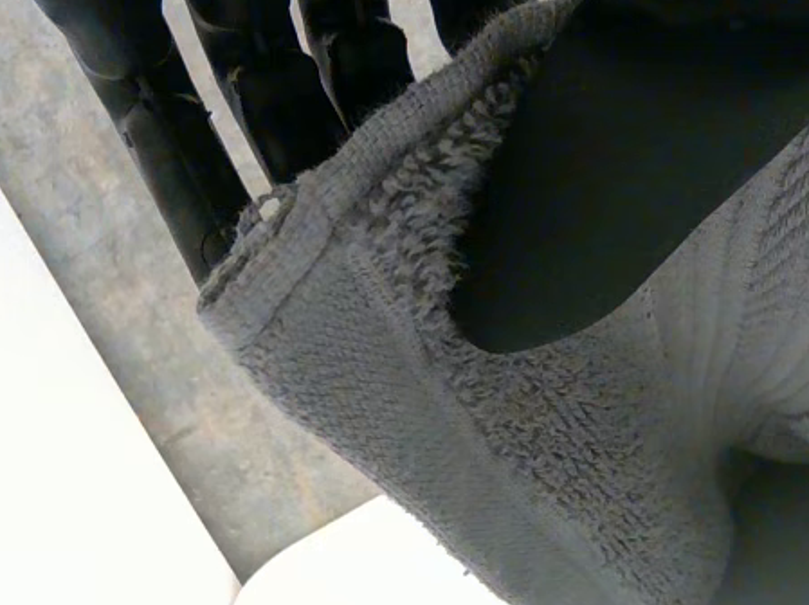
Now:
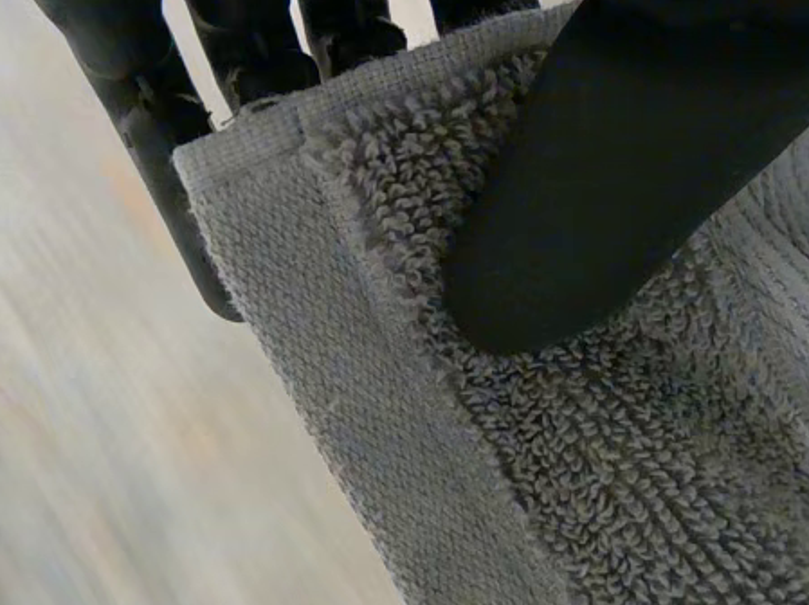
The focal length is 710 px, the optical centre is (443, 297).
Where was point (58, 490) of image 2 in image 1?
[47, 91]
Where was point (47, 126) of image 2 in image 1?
out of view
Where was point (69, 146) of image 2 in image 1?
out of view
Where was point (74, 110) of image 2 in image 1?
out of view
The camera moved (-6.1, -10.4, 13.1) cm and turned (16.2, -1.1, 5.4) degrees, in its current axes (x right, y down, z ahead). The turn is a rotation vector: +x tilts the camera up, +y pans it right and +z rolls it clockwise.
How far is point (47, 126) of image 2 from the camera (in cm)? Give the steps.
Same point in image 1: out of view, so can't triangulate
Estimated depth ≈ 54.0 cm
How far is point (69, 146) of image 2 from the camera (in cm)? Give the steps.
Same point in image 1: out of view, so can't triangulate
Estimated depth ≈ 53.8 cm
